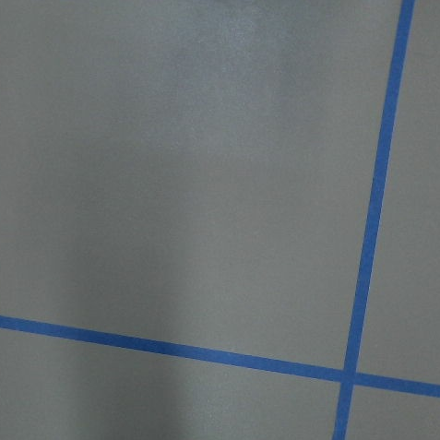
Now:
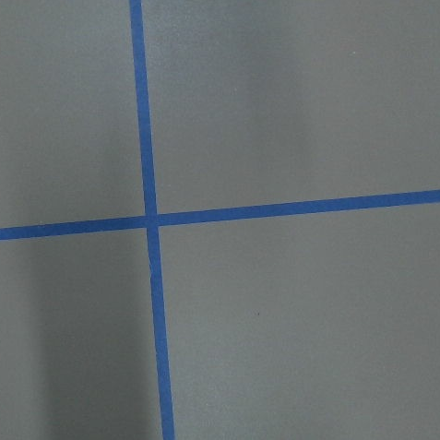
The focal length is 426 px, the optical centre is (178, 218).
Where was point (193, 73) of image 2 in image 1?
[425, 234]
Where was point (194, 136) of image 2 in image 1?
[411, 299]
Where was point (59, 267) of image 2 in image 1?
[238, 398]
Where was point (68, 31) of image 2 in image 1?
[305, 157]
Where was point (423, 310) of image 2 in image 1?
out of view
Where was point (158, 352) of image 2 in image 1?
out of view
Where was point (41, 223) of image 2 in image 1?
[230, 349]
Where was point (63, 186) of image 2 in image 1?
[261, 317]
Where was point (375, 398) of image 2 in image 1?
out of view
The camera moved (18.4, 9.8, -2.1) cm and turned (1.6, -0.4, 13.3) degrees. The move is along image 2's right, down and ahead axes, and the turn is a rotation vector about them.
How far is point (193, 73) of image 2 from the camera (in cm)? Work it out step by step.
Match in image 1: (425, 234)
Lens distortion: small
With the camera's turn undone = (425, 234) rotated by (-1.6, 0.4, -13.3) degrees = (427, 188)
Parallax in x = 427 - 193 = 234 px
Pixels from centre = 427 - 178 = 249 px
Depth = (focal length × move right - pixels from centre × move ahead) / parallax = (426 × 18.4 - 249 × (-2.1)) / 234 = (7838.4 - (-522.9)) / 234 = 8361.3 / 234 = 35.7 cm
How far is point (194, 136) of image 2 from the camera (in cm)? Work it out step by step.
Match in image 1: (411, 299)
Lens distortion: small
With the camera's turn undone = (411, 299) rotated by (-1.6, 0.4, -13.3) degrees = (430, 255)
Parallax in x = 430 - 194 = 236 px
Pixels from centre = 430 - 178 = 252 px
Depth = (focal length × move right - pixels from centre × move ahead) / parallax = (426 × 18.4 - 252 × (-2.1)) / 236 = (7838.4 - (-529.2)) / 236 = 8367.6 / 236 = 35.5 cm
